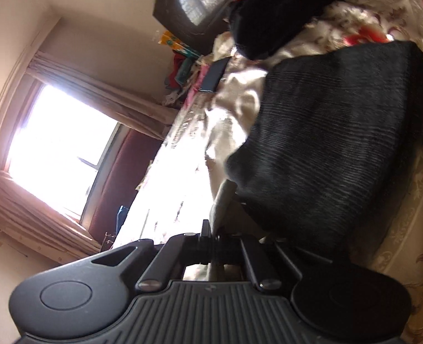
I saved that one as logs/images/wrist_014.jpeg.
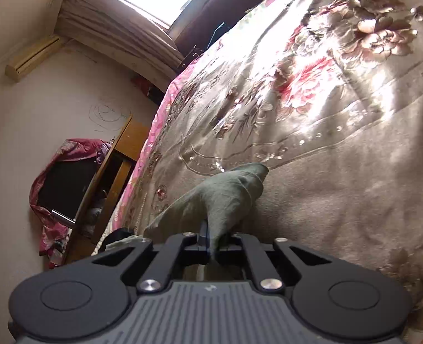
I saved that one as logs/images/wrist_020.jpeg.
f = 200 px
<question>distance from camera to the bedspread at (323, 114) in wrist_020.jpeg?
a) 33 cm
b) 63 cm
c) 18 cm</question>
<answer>c</answer>
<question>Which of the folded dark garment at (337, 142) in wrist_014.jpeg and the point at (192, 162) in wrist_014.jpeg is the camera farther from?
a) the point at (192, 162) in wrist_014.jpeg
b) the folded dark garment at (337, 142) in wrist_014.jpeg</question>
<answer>a</answer>
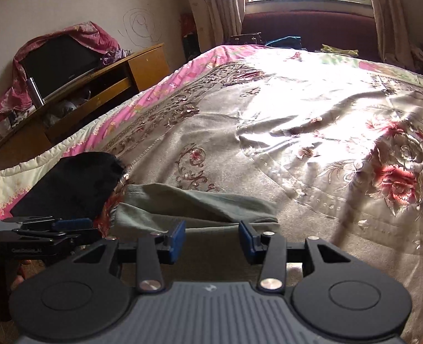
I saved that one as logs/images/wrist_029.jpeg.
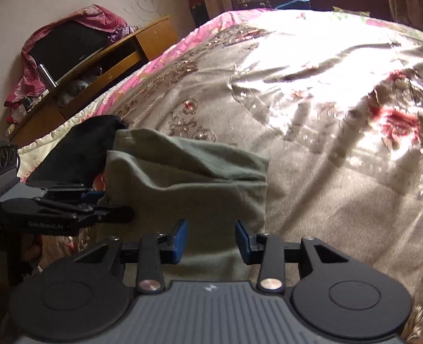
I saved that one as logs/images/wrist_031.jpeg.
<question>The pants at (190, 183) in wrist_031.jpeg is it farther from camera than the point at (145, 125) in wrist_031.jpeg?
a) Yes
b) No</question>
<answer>b</answer>
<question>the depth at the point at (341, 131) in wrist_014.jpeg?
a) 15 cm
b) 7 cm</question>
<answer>a</answer>
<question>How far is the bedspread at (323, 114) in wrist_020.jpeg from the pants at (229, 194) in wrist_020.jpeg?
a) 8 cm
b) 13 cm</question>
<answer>b</answer>
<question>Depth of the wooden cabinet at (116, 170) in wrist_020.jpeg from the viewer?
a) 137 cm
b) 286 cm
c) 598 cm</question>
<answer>a</answer>
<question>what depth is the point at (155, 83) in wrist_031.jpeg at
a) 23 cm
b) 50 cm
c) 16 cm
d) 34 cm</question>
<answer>b</answer>
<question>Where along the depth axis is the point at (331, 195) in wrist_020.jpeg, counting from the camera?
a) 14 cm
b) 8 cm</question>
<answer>a</answer>
